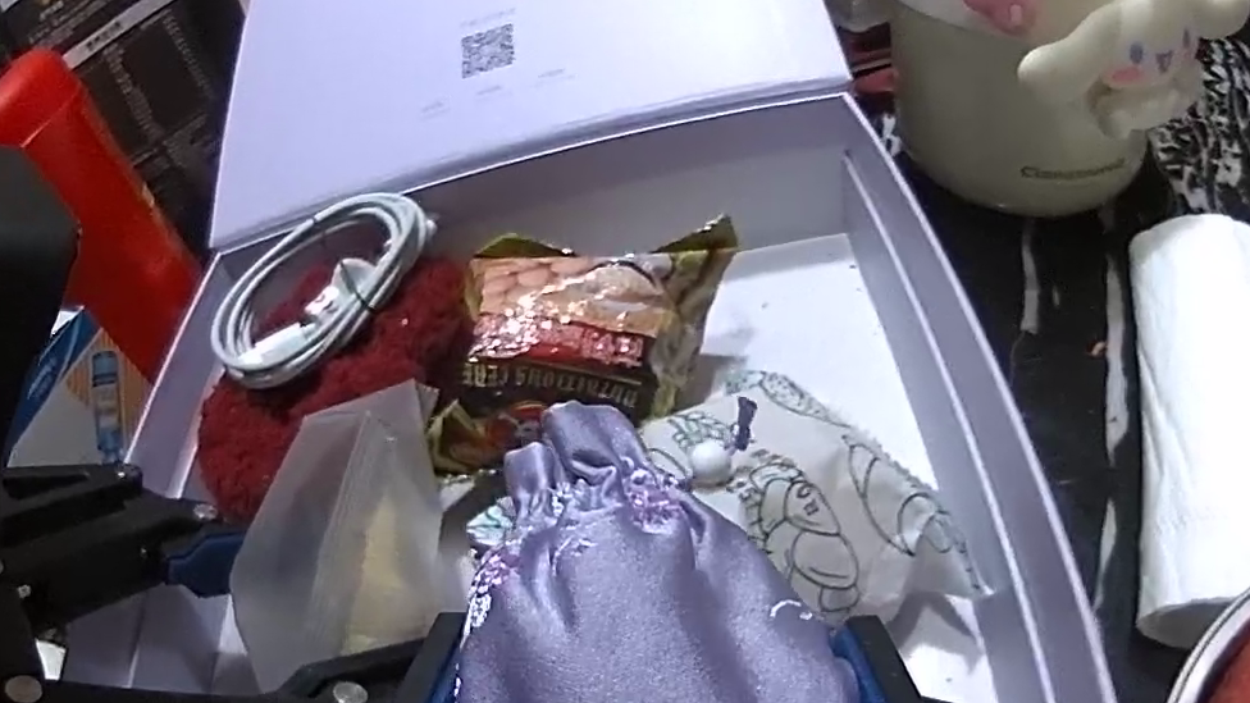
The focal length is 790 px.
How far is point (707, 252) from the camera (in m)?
0.203
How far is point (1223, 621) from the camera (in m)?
0.107
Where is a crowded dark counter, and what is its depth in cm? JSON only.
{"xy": [1059, 314], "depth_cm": 22.1}
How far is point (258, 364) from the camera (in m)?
0.198
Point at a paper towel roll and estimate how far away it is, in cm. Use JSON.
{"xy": [1226, 419], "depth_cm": 15.6}
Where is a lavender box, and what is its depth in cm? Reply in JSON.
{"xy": [945, 366], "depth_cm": 17.3}
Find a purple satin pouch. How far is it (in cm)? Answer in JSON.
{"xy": [651, 675], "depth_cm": 9.5}
